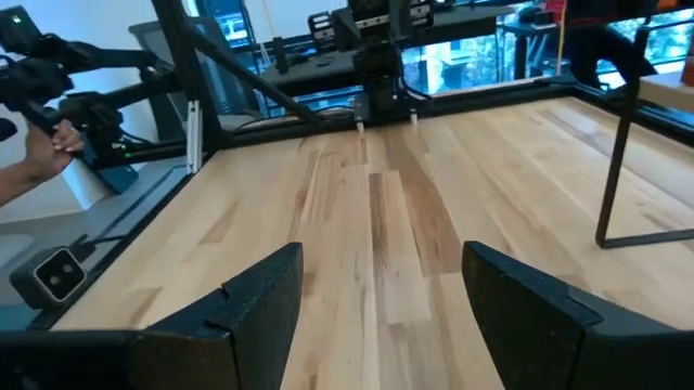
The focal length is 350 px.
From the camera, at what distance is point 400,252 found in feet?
1.158

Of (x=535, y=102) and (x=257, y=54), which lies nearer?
(x=535, y=102)

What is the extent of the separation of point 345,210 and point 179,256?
20.5cm

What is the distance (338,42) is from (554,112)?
0.404 metres

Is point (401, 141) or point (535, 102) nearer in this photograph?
point (401, 141)

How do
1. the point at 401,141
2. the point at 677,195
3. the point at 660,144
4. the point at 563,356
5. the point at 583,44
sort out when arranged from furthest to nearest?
1. the point at 583,44
2. the point at 401,141
3. the point at 660,144
4. the point at 677,195
5. the point at 563,356

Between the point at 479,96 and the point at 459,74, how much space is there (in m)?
2.295

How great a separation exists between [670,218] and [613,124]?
26.5 cm

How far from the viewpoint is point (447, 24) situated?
99.9 centimetres

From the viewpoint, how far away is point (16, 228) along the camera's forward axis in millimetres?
2711

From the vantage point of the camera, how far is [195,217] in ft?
1.617

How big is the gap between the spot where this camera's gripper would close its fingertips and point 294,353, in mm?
196

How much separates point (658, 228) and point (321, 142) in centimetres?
51.8

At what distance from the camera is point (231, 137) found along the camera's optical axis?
0.749 metres

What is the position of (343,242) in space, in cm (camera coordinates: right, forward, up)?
(-1.2, 38.4, -5.1)

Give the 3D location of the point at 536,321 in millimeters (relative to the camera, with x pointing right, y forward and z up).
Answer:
(36, 69, -25)

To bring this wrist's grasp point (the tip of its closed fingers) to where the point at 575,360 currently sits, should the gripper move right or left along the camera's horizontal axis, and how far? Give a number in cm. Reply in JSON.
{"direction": "right", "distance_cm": 2.7}

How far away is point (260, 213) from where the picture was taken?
1.548 ft

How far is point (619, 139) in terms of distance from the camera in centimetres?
26.5

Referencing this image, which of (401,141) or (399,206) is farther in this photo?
(401,141)

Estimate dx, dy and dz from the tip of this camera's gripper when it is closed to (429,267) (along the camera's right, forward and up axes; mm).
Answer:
(60, 218, -48)

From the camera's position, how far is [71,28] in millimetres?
2489

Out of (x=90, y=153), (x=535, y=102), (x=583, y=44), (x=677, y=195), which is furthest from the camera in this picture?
(x=583, y=44)

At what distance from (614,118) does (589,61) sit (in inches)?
86.31

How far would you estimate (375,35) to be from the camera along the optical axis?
525mm

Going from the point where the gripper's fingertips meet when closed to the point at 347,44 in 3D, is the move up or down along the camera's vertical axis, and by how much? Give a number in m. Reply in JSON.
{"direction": "up", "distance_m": 0.240}

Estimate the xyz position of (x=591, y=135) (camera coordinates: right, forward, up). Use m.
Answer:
(0.352, 0.516, 0.088)
